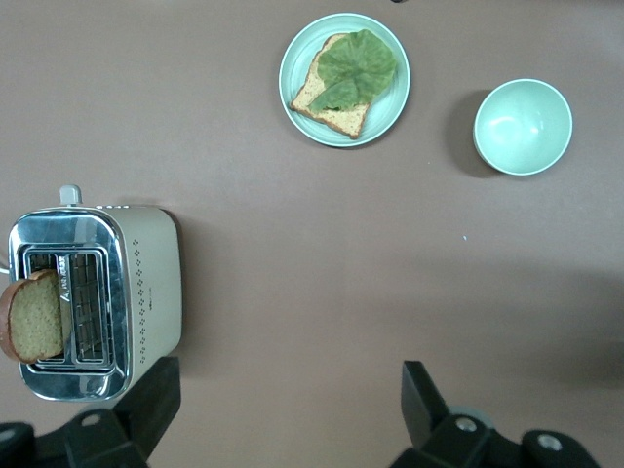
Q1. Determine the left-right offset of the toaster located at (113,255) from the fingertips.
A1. left: 0.241 metres

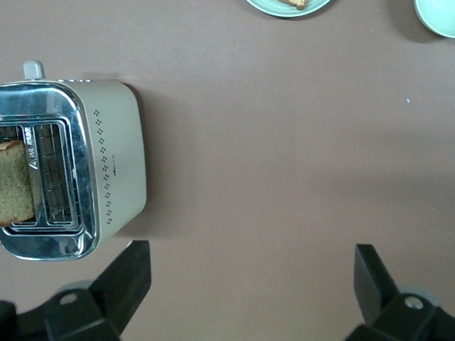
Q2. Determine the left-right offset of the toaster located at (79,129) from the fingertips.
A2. left: 0.250 metres

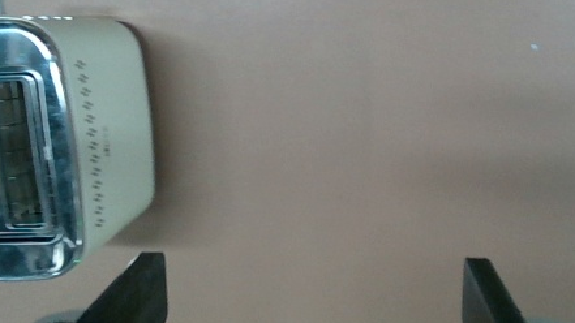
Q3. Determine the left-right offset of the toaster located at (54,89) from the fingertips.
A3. left: 0.256 metres

